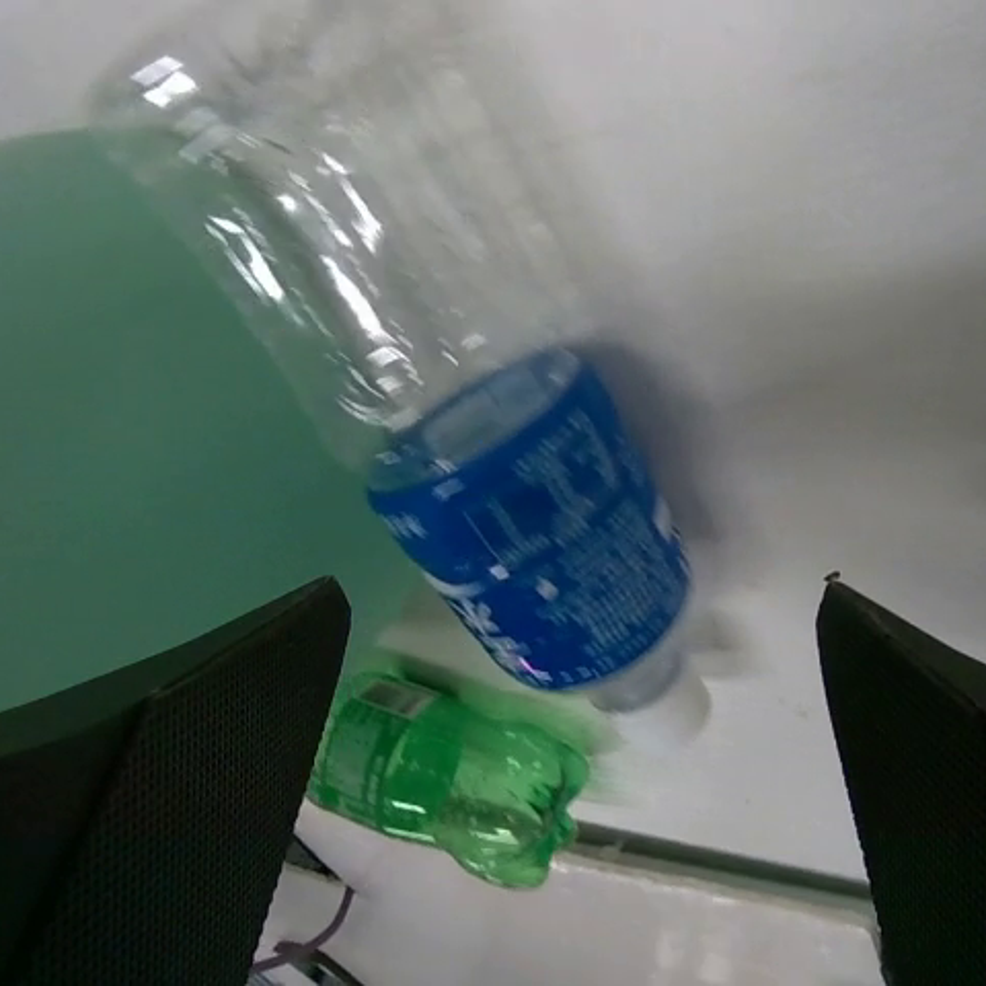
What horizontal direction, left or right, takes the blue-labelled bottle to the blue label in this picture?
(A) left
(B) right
B
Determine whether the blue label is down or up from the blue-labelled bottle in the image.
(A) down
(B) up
A
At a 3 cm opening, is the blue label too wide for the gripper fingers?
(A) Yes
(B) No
A
